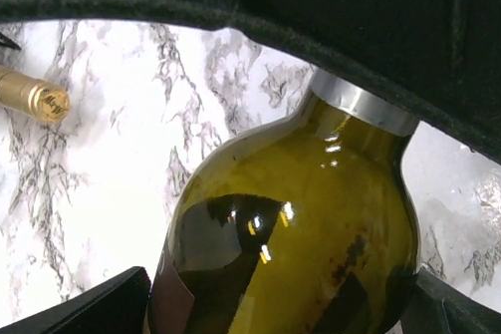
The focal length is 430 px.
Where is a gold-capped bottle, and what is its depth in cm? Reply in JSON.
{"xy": [18, 90], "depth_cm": 30.0}
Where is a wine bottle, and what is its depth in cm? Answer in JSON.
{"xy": [296, 258], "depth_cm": 10.3}
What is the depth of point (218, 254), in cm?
10.6
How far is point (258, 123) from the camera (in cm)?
29.6
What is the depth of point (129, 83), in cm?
34.3
